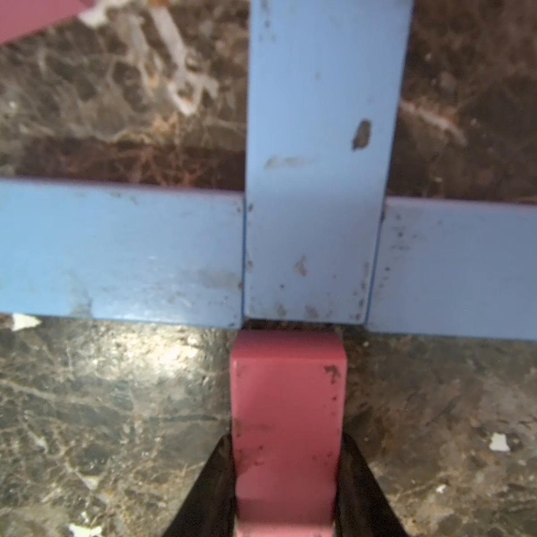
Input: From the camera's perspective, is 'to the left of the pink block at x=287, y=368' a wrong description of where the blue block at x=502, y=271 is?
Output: yes
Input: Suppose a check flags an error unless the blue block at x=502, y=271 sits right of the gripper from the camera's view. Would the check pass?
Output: yes
